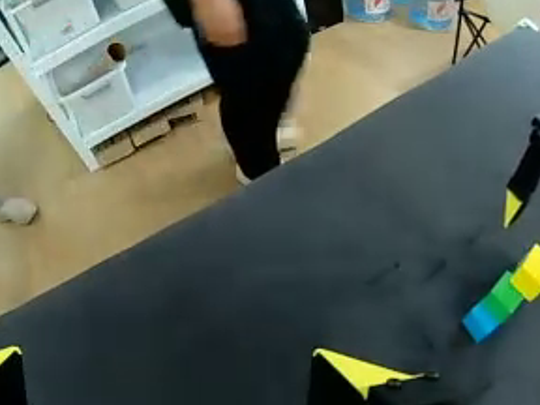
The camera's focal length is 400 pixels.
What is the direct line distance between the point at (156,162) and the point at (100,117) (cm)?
It's about 29.8 centimetres.

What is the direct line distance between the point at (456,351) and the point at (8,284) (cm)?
It's about 154.3 centimetres.

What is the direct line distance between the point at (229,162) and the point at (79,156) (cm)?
It's about 71.7 centimetres.

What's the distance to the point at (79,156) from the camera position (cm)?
Roughly 163.4 centimetres.

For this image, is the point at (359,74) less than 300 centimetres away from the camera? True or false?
true

